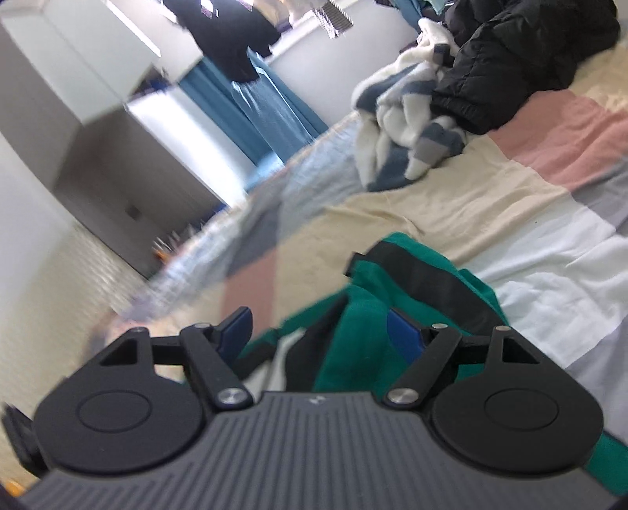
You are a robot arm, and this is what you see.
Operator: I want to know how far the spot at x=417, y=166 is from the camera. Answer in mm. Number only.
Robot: 388
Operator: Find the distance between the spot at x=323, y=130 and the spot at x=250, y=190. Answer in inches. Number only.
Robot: 32
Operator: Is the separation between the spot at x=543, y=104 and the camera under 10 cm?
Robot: no
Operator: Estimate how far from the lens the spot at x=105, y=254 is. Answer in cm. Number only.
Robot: 115
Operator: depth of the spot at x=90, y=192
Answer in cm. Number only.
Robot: 121
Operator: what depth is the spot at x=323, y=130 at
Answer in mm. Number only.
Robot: 2112
